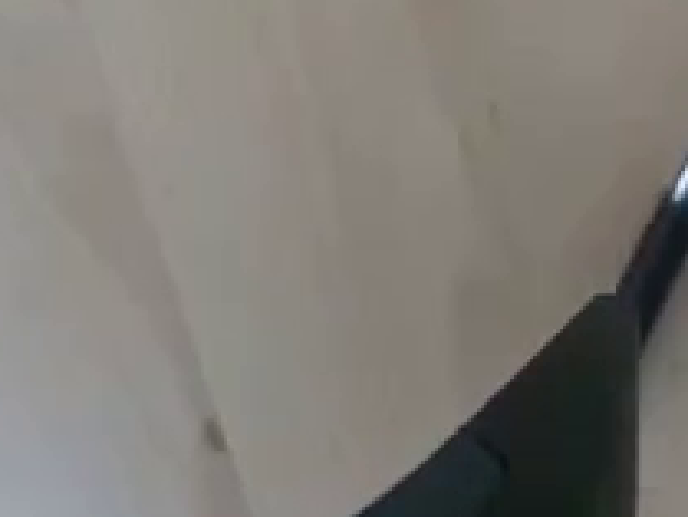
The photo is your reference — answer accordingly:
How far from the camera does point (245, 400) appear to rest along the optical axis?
0.149 meters

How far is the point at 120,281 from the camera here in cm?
15.3

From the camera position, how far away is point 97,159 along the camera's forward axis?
6.06 inches

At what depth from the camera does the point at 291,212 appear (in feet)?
0.473

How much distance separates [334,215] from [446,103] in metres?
0.020

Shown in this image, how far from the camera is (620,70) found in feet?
0.419

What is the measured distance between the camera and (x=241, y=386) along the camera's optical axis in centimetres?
14.8

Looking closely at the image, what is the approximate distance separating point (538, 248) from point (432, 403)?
0.024 meters

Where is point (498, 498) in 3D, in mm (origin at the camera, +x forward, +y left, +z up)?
(66, -10, -15)

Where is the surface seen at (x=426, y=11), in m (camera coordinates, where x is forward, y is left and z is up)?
(0.136, -0.011, 0.031)

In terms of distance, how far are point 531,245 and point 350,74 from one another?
32 millimetres

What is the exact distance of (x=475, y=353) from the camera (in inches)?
5.46

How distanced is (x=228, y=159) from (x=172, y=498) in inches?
1.83

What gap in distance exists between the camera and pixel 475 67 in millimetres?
135

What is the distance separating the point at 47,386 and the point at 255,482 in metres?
0.031

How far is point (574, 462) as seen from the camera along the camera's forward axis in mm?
69

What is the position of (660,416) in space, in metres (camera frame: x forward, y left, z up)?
(0.132, -0.040, -0.020)
